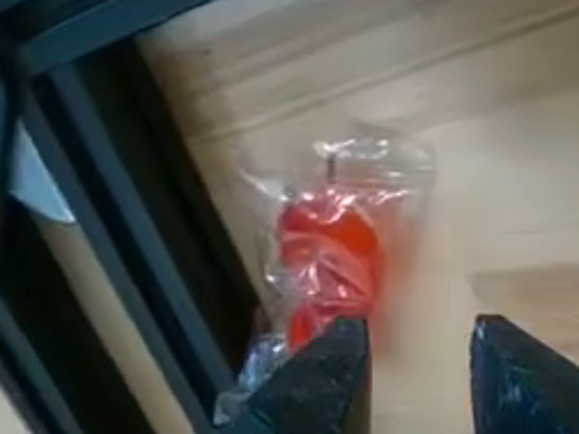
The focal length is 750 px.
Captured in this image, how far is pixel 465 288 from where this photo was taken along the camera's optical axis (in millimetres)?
151

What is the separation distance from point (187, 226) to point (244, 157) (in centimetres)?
1.9

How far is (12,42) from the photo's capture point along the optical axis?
14.7 cm

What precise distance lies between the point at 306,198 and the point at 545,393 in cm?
8.7

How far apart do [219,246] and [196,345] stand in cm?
2.2

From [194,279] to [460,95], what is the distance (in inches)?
2.62

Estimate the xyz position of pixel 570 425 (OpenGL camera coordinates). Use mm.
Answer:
(27, -20, -69)

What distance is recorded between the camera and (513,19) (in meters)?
0.123

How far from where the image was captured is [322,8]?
137mm

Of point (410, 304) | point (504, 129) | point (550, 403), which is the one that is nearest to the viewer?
point (550, 403)

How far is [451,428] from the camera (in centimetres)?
17.0

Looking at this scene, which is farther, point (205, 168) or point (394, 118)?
point (205, 168)

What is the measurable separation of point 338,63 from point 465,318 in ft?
0.195

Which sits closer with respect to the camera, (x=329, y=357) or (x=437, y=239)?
(x=329, y=357)

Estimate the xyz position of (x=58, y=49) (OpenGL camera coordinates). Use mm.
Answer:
(-42, 31, -142)

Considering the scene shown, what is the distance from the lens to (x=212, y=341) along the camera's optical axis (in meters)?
0.160

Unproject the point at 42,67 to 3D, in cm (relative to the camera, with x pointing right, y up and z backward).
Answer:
(-4.6, 2.8, -14.5)

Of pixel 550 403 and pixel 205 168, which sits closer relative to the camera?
pixel 550 403

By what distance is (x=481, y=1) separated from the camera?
0.124 metres

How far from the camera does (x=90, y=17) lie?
0.135m

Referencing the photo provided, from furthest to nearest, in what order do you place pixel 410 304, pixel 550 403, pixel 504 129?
pixel 410 304
pixel 504 129
pixel 550 403

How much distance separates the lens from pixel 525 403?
75 millimetres

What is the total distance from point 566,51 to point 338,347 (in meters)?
0.068
